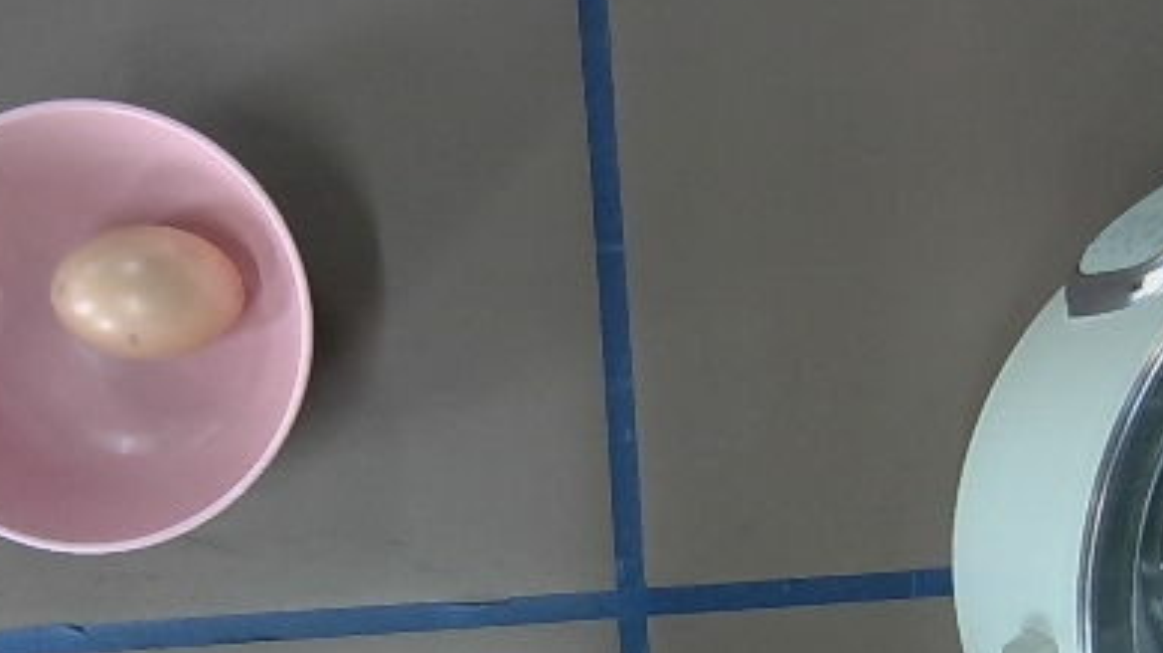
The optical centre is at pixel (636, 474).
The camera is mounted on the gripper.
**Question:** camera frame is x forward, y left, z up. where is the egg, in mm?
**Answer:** (426, 153, 57)

